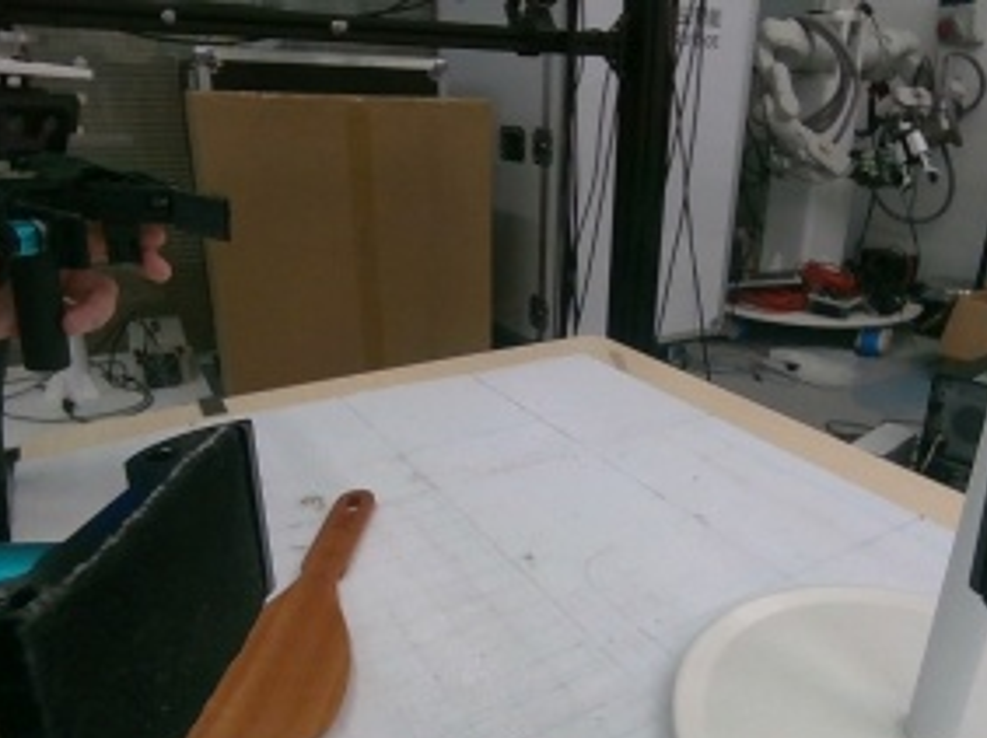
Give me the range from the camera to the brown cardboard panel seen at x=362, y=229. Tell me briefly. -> Maybe 81.4 inches.
